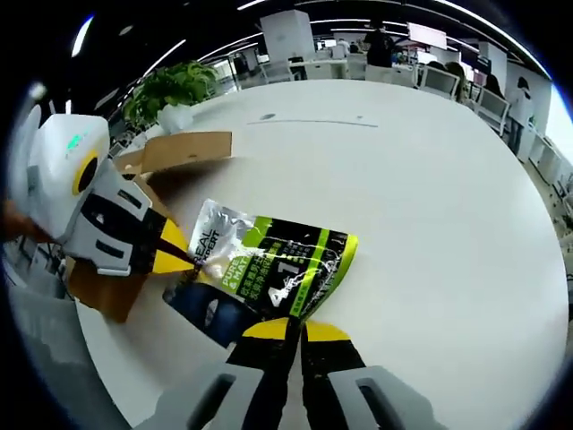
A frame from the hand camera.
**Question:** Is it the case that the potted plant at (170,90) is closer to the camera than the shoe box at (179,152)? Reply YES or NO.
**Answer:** NO

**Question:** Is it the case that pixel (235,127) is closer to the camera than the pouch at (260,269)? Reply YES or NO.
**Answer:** NO

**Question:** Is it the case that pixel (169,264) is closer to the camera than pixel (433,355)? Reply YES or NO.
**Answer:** NO

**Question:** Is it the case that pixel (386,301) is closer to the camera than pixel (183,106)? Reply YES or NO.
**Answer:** YES

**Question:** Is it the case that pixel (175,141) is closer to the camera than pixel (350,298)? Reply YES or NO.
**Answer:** NO

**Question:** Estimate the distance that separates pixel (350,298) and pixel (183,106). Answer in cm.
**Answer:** 79.3

